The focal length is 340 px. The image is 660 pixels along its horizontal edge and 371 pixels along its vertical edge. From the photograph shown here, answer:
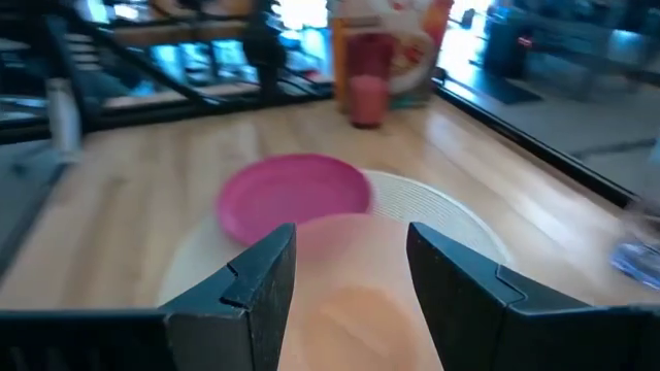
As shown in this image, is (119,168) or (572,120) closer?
(119,168)

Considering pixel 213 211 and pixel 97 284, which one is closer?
pixel 97 284

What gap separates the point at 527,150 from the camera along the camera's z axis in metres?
0.56

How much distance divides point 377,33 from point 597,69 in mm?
3281

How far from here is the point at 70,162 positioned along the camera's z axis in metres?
0.56

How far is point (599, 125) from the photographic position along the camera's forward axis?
251.8 cm

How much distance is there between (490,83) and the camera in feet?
10.61

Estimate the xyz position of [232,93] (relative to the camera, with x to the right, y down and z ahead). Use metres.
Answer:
(-0.207, -0.201, 0.718)

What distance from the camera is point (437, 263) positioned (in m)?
0.09

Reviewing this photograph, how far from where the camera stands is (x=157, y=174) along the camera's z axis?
0.53 m

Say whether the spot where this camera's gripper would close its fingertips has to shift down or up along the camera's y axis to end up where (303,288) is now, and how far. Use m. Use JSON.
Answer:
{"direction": "down", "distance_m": 0.079}

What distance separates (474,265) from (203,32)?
5.801ft

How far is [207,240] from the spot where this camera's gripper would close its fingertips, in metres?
0.33

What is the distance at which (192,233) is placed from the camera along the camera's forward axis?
1.346ft

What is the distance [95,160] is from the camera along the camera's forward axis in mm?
564

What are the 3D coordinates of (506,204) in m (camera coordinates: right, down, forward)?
(0.238, 0.024, 0.447)

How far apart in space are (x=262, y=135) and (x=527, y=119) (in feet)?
8.65

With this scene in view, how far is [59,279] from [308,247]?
10.81 inches

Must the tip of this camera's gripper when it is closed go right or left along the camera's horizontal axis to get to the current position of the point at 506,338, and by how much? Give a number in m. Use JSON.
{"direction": "right", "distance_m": 0.022}

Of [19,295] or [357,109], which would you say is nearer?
[19,295]

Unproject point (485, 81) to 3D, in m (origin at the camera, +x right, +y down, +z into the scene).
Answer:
(1.543, -1.038, 3.292)

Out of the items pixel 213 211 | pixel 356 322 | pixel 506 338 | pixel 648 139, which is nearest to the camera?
pixel 506 338

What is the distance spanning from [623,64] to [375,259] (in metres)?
3.87

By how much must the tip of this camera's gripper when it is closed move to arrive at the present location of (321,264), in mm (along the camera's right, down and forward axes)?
(-18, 59, 227)

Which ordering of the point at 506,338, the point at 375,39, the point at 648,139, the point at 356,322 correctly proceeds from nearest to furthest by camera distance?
1. the point at 506,338
2. the point at 356,322
3. the point at 375,39
4. the point at 648,139

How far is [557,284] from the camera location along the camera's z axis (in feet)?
1.11

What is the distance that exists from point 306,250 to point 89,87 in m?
0.58
